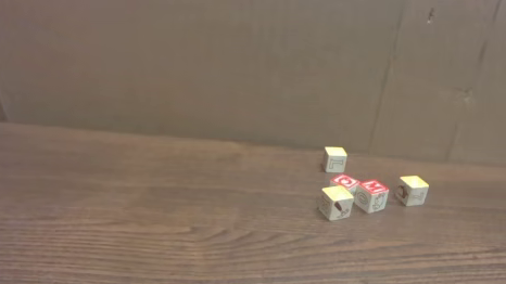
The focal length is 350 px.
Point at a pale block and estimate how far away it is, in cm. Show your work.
Position in the image: (371, 192)
Opposite edges: (371, 180), (371, 213)
Apparent size = 213 − 180 = 33 px
Real size ≈ 4.3 cm
Depth = focal length × real size / apparent size = 350 × 4.3 / 33 = 45.6 cm
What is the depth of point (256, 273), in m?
0.34
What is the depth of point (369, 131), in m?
0.61
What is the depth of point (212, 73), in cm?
56.8
